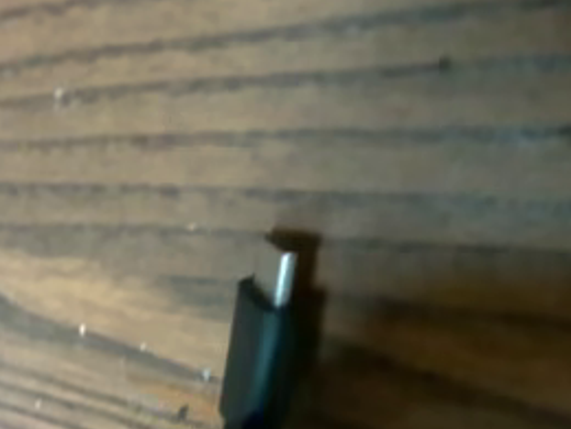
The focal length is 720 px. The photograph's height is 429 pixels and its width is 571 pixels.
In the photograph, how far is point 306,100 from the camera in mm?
91

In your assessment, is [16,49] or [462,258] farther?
[16,49]

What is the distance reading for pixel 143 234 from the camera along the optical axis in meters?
0.108

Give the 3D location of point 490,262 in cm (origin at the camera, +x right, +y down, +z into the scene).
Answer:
(2.5, 0.6, 8.5)

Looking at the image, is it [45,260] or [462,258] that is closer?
[462,258]

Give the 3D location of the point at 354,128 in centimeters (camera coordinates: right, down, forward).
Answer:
(0.9, -1.1, 8.9)

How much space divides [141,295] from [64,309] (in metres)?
0.017

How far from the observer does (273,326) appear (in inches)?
3.74

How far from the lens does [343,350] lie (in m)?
0.097

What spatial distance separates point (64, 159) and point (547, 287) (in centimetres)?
7.3

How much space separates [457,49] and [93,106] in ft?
0.178

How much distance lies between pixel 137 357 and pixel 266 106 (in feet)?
0.155

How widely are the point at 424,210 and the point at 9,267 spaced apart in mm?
74

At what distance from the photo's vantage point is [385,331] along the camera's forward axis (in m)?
0.094

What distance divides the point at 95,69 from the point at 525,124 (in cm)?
6.1

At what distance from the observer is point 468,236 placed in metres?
0.086

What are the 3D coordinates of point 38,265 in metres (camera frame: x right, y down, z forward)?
(-0.041, 0.008, 0.119)

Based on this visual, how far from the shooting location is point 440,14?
81 millimetres

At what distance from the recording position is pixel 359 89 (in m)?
0.087

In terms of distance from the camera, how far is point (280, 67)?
0.091m
